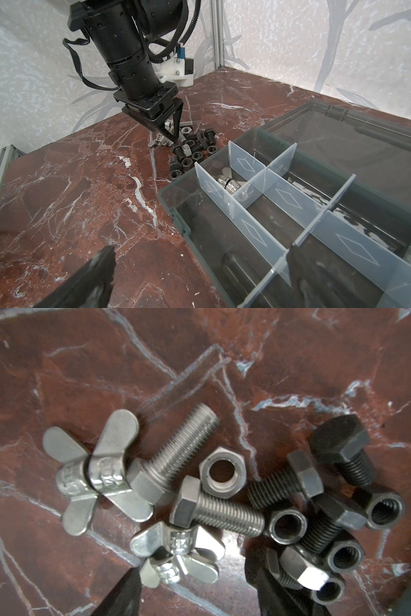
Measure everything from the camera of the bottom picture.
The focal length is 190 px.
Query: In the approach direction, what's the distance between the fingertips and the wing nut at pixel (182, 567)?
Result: About 12 millimeters
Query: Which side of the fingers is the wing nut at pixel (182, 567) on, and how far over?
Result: 9 millimeters left
